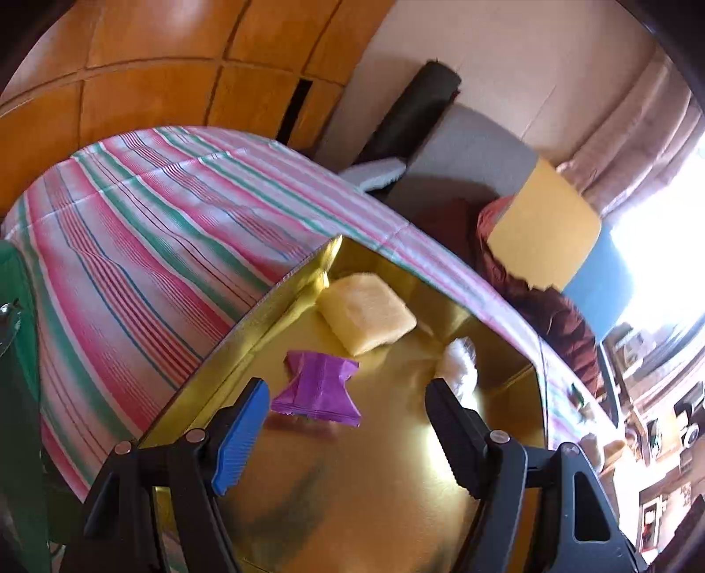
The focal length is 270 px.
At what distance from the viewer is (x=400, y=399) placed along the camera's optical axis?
0.731 ft

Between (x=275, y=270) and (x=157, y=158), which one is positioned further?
(x=157, y=158)

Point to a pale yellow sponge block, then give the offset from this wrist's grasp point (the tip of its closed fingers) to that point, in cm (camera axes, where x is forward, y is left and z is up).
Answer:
(366, 313), offset (8.4, -1.6, 3.0)

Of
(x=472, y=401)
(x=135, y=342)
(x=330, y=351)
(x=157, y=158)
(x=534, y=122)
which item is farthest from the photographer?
(x=534, y=122)

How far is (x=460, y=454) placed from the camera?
7.4cm

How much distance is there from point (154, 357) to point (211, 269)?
4.02 inches

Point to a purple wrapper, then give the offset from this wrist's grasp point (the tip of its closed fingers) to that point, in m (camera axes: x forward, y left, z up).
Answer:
(317, 388), offset (0.035, 0.018, -0.016)

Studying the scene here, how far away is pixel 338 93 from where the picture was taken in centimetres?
96.3

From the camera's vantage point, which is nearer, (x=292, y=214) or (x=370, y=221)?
(x=292, y=214)

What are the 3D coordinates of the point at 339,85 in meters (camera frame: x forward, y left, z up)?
(0.921, 0.033, 1.002)

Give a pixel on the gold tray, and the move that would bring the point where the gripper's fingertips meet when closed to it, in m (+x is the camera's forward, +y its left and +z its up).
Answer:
(397, 463), offset (0.051, -0.039, -0.085)

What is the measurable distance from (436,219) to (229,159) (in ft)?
1.961

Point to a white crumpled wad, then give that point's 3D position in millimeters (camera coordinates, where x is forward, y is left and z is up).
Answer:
[458,366], at (225, -101, -53)

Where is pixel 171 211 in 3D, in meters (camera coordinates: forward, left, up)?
(0.252, 0.202, 0.111)

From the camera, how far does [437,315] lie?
0.926ft

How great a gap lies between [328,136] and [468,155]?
71.7 centimetres

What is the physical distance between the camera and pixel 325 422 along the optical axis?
185 mm

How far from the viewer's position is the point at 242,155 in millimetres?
410

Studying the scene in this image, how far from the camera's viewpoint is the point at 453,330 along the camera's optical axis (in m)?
0.283

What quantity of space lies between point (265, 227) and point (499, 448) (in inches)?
12.04

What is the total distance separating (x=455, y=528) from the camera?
0.506ft
